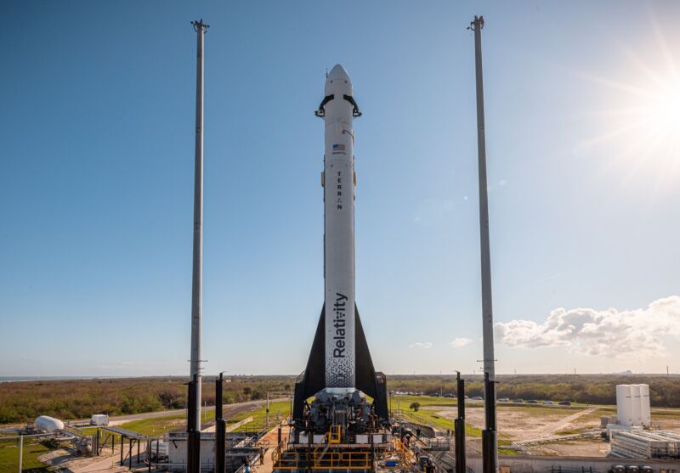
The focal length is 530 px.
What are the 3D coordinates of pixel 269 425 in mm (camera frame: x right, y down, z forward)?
(-5772, 15531, 43969)

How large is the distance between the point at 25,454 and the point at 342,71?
3214 cm

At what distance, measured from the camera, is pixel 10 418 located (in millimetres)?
53438

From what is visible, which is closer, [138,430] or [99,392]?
[138,430]

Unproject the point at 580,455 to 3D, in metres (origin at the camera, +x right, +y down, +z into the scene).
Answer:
(17.41, 15.84, 38.59)

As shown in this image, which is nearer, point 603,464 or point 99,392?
point 603,464

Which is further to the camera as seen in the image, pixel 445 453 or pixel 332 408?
pixel 445 453

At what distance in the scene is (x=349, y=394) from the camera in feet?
76.4

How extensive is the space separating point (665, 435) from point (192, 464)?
36776mm

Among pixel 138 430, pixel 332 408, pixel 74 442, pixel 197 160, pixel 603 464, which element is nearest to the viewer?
pixel 197 160

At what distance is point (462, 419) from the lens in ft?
51.5

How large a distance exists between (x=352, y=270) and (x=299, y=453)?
841cm

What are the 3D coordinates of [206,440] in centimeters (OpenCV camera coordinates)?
(-827, 1269, 3322)

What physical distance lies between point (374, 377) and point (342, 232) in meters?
7.02

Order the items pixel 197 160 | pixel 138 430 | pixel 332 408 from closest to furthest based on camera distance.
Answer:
pixel 197 160, pixel 332 408, pixel 138 430

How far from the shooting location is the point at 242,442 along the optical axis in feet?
102

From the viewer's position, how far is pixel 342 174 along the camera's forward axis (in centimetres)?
2569

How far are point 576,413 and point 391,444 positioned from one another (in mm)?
55604

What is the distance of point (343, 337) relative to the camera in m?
24.3

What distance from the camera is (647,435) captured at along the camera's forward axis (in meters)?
37.1

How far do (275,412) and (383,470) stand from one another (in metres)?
43.0

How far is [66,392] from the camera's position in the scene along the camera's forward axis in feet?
252

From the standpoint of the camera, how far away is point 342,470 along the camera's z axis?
65.5 ft
